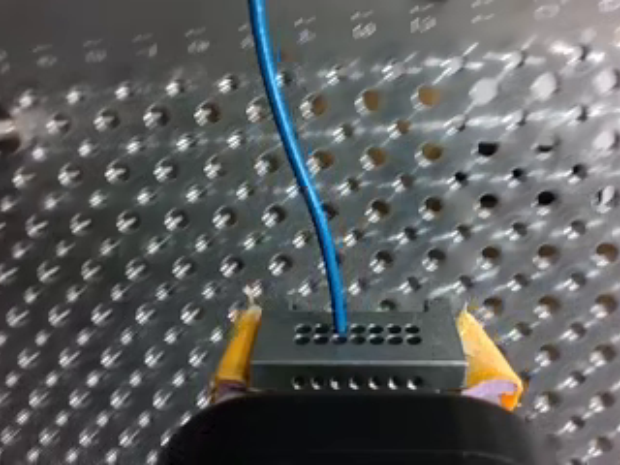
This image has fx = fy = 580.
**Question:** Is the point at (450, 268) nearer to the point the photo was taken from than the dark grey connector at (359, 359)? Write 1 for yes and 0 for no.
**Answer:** 0

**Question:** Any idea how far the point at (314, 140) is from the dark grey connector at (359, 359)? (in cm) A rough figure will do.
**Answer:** Close to 12 cm.

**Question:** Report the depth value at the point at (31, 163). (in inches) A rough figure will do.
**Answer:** Maybe 9 in.

